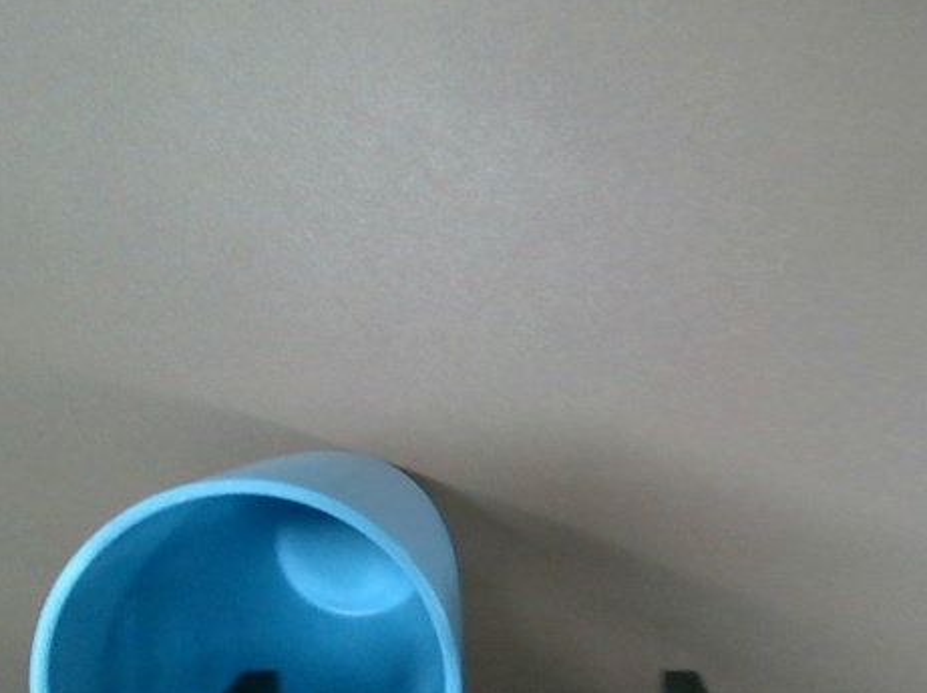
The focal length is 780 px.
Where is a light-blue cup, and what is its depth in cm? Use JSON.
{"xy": [304, 565], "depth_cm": 23.6}
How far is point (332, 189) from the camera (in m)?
0.229
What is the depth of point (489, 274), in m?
0.233
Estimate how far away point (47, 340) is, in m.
0.232
